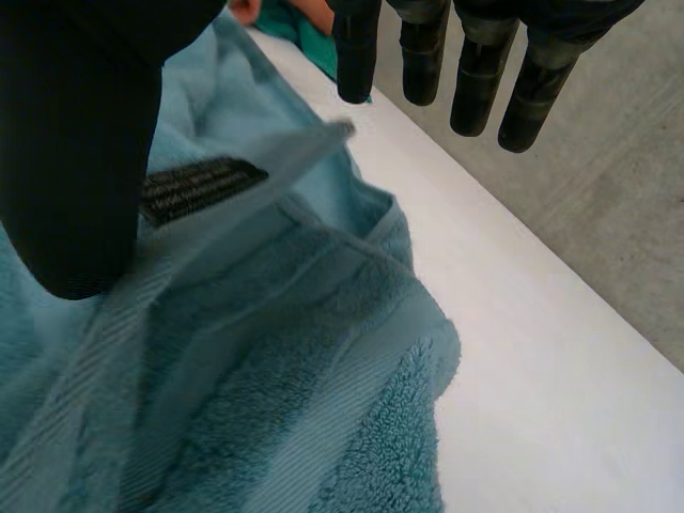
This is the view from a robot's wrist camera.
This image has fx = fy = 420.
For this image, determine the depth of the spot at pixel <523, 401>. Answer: 29 centimeters
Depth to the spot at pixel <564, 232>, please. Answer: 61 centimeters
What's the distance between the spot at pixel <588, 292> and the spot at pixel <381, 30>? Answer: 56 centimeters
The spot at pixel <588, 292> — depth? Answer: 57 centimeters
